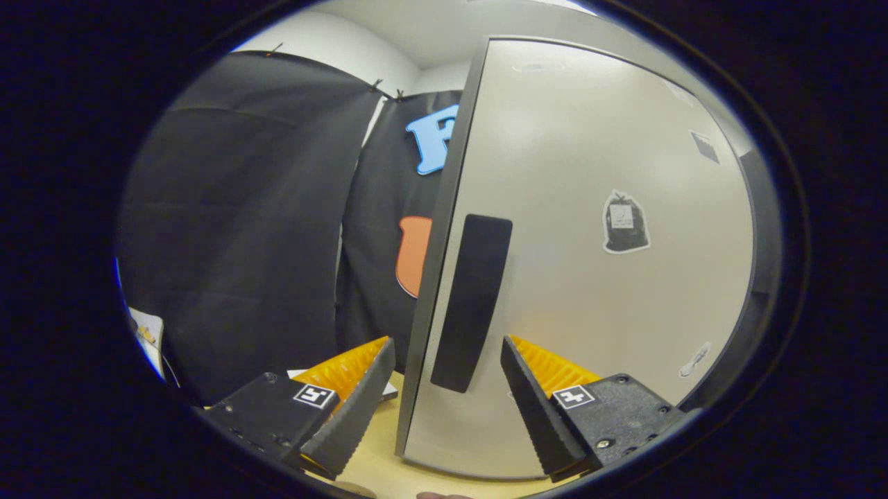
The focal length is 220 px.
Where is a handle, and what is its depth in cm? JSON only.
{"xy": [472, 301], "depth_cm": 12.8}
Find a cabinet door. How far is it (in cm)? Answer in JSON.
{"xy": [590, 277], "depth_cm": 12.8}
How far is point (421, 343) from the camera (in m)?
0.179
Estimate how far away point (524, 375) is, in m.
0.090
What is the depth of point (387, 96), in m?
0.785
